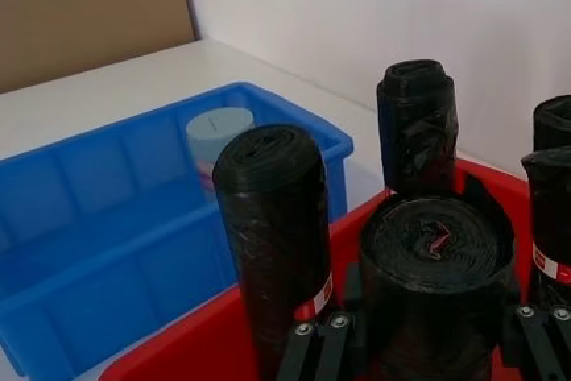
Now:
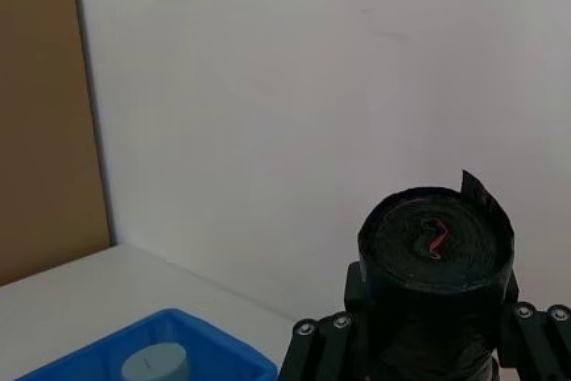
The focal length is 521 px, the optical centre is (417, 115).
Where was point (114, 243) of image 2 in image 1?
[198, 37]
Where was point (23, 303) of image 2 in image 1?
[113, 83]
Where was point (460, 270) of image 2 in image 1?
on the gripper
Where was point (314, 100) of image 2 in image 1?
out of view
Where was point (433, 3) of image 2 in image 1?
out of view
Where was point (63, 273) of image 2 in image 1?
[150, 60]
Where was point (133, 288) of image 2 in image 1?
[214, 75]
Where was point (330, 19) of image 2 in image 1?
out of view
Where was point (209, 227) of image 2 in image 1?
[285, 13]
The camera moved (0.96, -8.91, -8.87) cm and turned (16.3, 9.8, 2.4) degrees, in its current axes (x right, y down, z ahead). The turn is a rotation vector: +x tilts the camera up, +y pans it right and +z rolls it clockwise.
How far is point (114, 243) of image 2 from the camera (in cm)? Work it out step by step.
Match in image 1: (198, 37)
Lens distortion: small
Corrected for the turn = (198, 37) rotated by (-16.3, -9.8, -2.4) degrees = (83, 198)
Shift in y = 198 − 243 = -45 px
Pixels from centre = 198 − 115 = 83 px
Depth = (focal length × move down − pixels from centre × move ahead) ÷ shift = (521 × (-8.91) − 83 × (-8.87)) ÷ (-45) = (-4642.11 − (-736.21)) ÷ (-45) = -3905.9 ÷ (-45) = 86.8 cm
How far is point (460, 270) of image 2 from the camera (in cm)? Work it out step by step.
Match in image 1: it moves with the camera, so can't triangulate
Depth by eye ≈ 13.1 cm
